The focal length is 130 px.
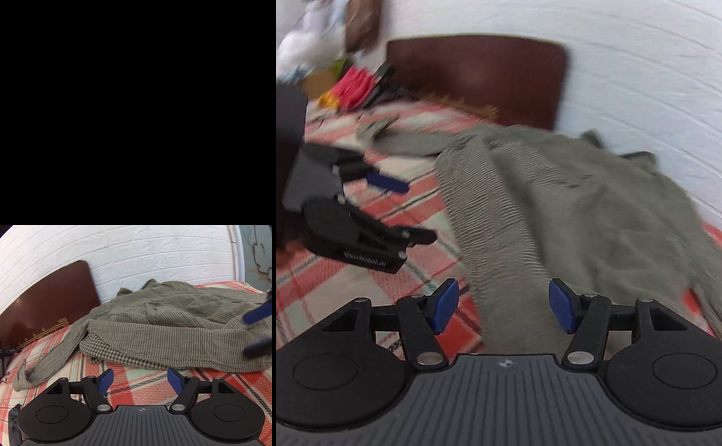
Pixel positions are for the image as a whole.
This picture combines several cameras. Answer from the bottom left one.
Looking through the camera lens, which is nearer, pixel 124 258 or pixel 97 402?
pixel 97 402

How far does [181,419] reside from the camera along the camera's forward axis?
0.050 meters

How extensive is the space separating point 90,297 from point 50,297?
0.173 m

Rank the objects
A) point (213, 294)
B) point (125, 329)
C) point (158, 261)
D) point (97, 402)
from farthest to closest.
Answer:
1. point (158, 261)
2. point (213, 294)
3. point (125, 329)
4. point (97, 402)

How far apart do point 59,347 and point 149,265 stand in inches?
17.48

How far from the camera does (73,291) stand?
406 millimetres

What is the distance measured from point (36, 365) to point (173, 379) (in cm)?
36.0

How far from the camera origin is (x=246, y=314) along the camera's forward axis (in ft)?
0.617

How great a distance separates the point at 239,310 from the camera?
0.210 m

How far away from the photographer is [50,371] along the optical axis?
0.231 m

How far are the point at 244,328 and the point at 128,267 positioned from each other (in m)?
0.436

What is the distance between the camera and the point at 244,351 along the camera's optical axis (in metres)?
0.150

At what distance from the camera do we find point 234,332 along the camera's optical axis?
0.168m

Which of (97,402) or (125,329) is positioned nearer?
(97,402)

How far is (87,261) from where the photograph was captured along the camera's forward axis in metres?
0.376

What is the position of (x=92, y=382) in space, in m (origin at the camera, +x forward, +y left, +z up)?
(0.086, 0.036, -0.032)

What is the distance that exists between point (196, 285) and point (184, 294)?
0.199 meters

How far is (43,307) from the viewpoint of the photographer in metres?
0.393

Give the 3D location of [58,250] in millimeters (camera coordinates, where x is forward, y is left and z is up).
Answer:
(315, 315, 341)

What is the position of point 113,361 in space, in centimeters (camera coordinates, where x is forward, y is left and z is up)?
(22.1, 4.9, -4.0)

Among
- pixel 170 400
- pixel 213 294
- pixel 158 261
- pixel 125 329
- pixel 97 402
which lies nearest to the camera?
pixel 97 402

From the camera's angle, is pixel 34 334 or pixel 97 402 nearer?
pixel 97 402

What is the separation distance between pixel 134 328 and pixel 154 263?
0.376 meters
